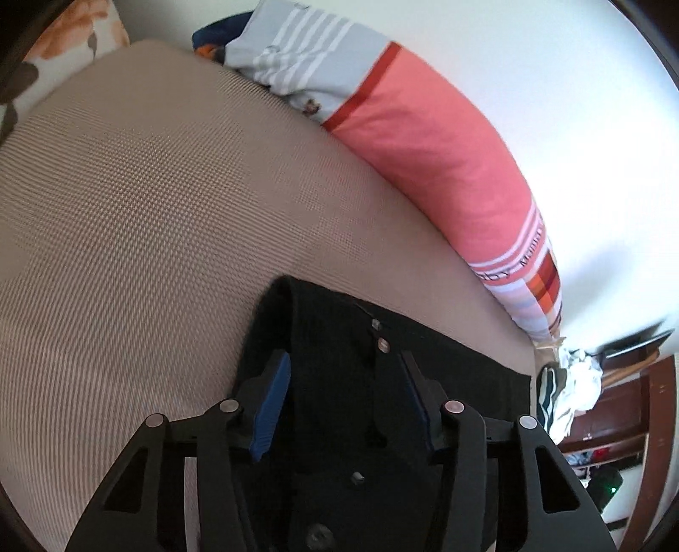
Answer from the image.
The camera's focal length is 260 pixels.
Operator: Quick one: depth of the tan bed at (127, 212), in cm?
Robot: 10.7 centimetres
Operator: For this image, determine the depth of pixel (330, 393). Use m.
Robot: 0.142 metres
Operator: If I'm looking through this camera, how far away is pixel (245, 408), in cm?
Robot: 7.3 centimetres
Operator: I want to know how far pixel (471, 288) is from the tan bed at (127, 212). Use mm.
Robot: 433 millimetres
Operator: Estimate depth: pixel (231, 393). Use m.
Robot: 0.123 metres
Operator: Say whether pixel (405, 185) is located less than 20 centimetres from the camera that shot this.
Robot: no
